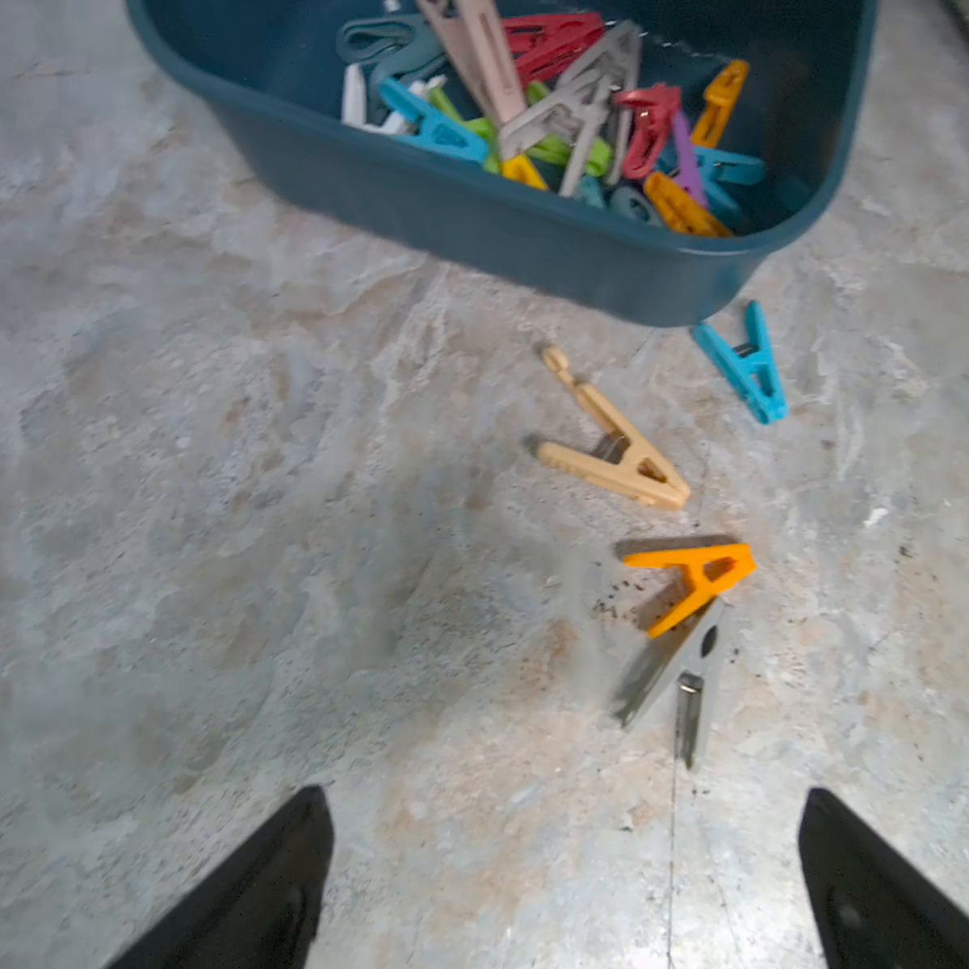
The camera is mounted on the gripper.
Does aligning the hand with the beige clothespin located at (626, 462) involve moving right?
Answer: Yep.
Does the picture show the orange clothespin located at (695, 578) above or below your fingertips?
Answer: In the picture, the orange clothespin located at (695, 578) is above the fingertips.
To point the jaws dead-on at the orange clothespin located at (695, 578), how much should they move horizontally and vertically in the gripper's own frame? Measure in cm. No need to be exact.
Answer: Go 5 centimetres right and 3 centimetres down.
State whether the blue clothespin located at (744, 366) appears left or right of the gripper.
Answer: The answer is right.
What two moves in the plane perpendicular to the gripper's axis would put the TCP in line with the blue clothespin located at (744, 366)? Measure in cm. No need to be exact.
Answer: You'd move 7 centimetres right and 3 centimetres up.
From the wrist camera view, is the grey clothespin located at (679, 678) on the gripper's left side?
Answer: Nope.
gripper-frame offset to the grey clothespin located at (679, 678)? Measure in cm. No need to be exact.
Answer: The gripper should go 4 centimetres right, 6 centimetres down and 8 centimetres forward.
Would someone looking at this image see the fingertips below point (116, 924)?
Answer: Nope.
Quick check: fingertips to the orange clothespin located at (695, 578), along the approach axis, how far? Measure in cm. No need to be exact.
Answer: Close to 10 centimetres.
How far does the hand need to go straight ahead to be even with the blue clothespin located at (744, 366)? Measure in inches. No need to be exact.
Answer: About 6 inches.
